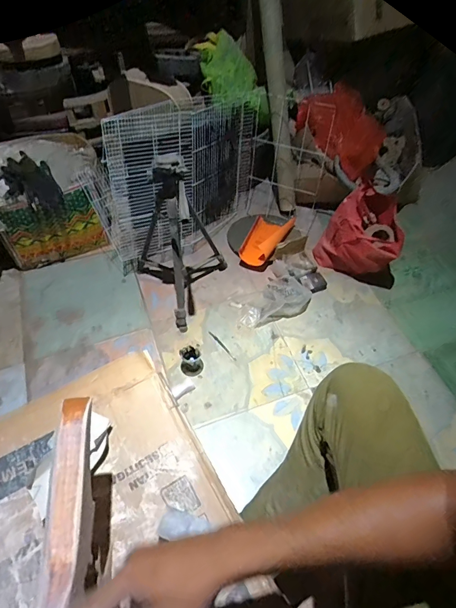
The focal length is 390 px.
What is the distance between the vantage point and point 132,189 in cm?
119.9

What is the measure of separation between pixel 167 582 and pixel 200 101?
1.571 m

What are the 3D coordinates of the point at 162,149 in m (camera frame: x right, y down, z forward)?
(-0.195, -0.463, 1.165)

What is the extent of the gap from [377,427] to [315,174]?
3.842 ft

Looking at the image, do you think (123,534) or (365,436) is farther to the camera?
(123,534)

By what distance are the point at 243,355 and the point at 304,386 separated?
0.211 meters

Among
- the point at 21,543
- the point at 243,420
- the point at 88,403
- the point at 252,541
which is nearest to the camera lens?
the point at 252,541

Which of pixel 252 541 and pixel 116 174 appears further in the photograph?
pixel 116 174

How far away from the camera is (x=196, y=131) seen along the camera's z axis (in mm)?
1197

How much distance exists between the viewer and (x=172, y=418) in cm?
67.9

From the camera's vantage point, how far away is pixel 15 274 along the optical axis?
139.5 cm

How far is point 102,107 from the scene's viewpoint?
1379mm

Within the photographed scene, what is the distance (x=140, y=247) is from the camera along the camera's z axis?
1400 millimetres

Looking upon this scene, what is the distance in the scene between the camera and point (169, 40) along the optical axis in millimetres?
1503

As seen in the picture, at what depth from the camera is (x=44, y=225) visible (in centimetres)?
128.3

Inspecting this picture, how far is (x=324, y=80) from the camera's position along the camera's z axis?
165.0 centimetres

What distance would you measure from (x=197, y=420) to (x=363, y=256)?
2.520ft

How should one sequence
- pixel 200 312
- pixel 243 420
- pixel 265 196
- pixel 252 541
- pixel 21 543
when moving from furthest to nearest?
pixel 265 196 > pixel 200 312 > pixel 243 420 > pixel 21 543 > pixel 252 541

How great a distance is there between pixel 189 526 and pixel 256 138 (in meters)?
1.296

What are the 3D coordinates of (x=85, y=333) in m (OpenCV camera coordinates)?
(-0.469, 0.098, 1.280)

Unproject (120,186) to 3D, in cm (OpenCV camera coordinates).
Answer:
(-32.6, -35.6, 118.2)

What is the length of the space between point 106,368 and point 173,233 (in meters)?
0.475

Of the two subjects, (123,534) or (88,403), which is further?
(123,534)
